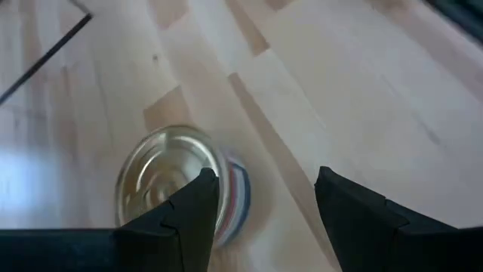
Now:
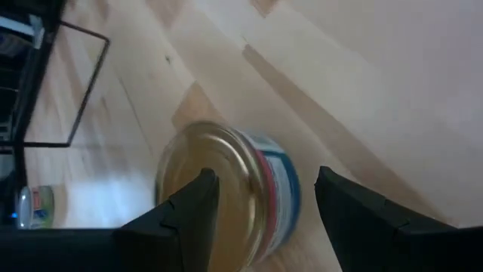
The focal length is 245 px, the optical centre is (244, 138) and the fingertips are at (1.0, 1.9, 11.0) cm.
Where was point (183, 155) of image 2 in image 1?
[158, 150]
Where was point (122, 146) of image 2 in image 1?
[75, 123]
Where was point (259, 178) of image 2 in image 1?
[227, 185]
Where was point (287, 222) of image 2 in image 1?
[235, 224]
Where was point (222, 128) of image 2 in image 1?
[205, 136]
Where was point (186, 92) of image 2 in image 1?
[165, 92]
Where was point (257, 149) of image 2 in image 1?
[228, 161]
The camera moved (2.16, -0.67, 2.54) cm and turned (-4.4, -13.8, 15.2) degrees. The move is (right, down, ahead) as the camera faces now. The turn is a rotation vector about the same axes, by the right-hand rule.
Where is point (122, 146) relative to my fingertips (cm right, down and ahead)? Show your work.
Same point in image 1: (75, 123)
Lens distortion: small
With the camera's turn undone = (75, 123) rotated by (4.4, 13.8, -15.2) degrees = (150, 140)
Shift in x = 150 - 122 = 28 px
Pixels from centre = 150 - 244 = -94 px
Depth = (focal length * move right - pixels from centre * move ahead) / shift = (245 * 2.16 - (-94) * 2.54) / 28 = (529.2 - (-238.76)) / 28 = 767.96 / 28 = 27.4 cm
Right of the camera = (x - centre x) * depth / focal length = (122 - 244) * 27.4 / 245 = -13.6 cm
Down from the camera = (y - centre y) * depth / focal length = (146 - 138) * 27.4 / 245 = 0.9 cm
Offset = (right, down, depth) - fingertips = (-13.6, 0.9, 27.4) - (1.0, 1.9, 11.0) = (-14.6, -1.0, 16.4) cm
Between the fingers? no
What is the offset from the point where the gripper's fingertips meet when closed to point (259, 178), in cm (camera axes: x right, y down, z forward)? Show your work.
Same point in image 1: (227, 185)
Lens distortion: small
With the camera's turn undone = (227, 185) rotated by (4.4, 13.8, -15.2) degrees = (296, 161)
Shift in x = 296 - 259 = 37 px
Pixels from centre = 296 - 244 = 52 px
Depth = (focal length * move right - pixels from centre * move ahead) / shift = (245 * 2.16 - 52 * 2.54) / 37 = (529.2 - 132.08) / 37 = 397.12 / 37 = 10.7 cm
Right of the camera = (x - centre x) * depth / focal length = (259 - 244) * 10.7 / 245 = 0.7 cm
Down from the camera = (y - centre y) * depth / focal length = (178 - 138) * 10.7 / 245 = 1.7 cm
Offset = (right, down, depth) - fingertips = (0.7, 1.7, 10.7) - (1.0, 1.9, 11.0) = (-0.3, -0.2, -0.3) cm
Between the fingers? yes
